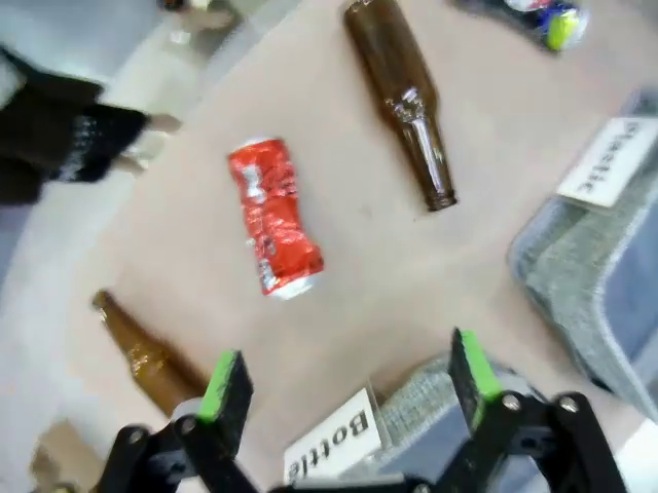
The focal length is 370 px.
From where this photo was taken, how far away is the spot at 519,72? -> 11.5 in.
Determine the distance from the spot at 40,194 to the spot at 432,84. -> I get 37.8 in.
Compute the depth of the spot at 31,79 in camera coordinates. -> Around 19.7 in.
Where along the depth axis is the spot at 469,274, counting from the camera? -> Somewhere near 12.1 in.
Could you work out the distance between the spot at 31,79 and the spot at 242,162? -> 24.6 in
